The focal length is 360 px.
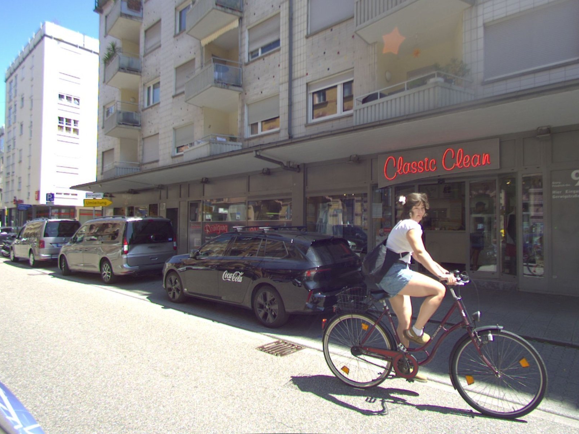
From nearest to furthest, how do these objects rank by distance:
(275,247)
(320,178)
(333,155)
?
(275,247) → (333,155) → (320,178)

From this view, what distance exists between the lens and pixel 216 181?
14.9m

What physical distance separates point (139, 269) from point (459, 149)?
847 centimetres

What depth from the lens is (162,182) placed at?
16843 millimetres

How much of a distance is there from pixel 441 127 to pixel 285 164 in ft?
17.7

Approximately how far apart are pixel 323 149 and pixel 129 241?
5.69 metres

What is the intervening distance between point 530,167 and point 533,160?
5.9 inches

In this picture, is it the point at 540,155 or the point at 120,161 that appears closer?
the point at 540,155

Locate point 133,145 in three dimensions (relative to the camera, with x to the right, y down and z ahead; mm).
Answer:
(-8915, -3959, 20625)

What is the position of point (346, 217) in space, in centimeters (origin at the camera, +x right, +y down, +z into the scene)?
(173, 1, 1101)

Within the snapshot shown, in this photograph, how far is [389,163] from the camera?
32.1ft

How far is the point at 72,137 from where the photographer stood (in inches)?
1309

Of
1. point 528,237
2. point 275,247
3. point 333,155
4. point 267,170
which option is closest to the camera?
point 275,247

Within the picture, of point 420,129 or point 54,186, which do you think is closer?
point 420,129

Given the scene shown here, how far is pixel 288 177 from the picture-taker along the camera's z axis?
40.3ft

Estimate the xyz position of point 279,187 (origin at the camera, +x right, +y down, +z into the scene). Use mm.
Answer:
(-334, -978, 12511)

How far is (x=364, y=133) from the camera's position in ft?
28.1

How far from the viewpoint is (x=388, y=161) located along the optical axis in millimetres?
9781

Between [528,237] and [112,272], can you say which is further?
[112,272]

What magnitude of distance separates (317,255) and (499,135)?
565 centimetres

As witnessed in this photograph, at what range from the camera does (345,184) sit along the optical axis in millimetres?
10720

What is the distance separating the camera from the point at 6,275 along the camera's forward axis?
11683 millimetres

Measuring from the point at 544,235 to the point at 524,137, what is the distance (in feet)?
6.81
